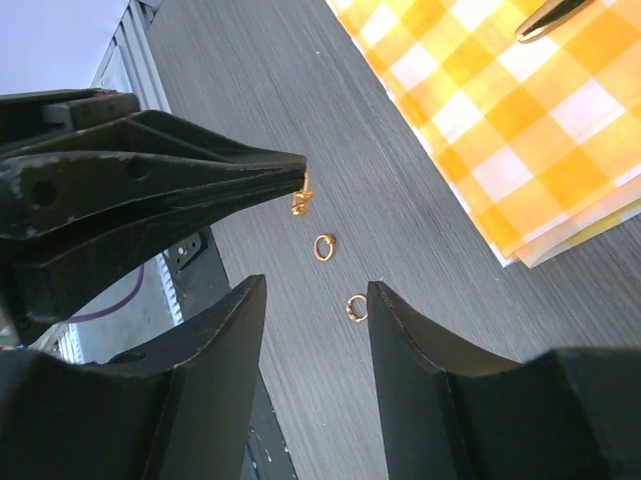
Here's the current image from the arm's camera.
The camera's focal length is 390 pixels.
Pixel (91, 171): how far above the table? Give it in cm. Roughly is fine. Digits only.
21
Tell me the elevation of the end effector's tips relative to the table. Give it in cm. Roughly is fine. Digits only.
15
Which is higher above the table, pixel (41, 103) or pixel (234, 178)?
pixel (41, 103)
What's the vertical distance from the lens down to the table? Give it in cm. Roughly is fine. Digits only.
26
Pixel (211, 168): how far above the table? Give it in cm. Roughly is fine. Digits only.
17
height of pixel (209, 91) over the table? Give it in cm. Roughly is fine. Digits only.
0
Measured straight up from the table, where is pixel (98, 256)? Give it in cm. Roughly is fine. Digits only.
21
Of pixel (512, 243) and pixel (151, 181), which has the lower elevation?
pixel (512, 243)
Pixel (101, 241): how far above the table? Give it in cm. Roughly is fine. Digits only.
21
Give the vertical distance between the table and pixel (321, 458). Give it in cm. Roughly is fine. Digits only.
0
